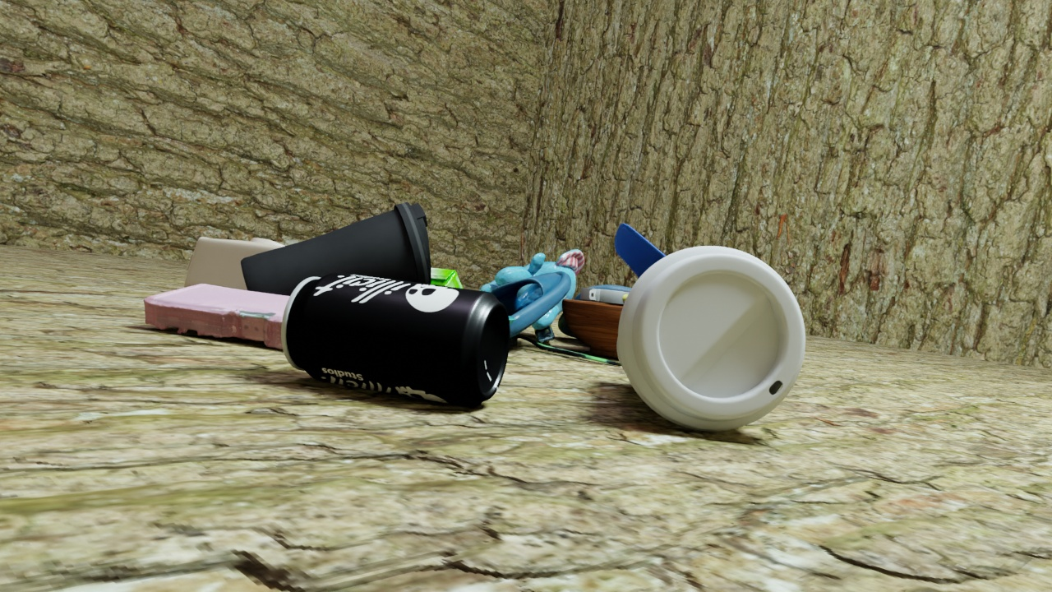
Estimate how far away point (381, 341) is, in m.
0.495
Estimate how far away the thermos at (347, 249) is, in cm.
91.2
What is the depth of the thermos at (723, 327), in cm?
61.7
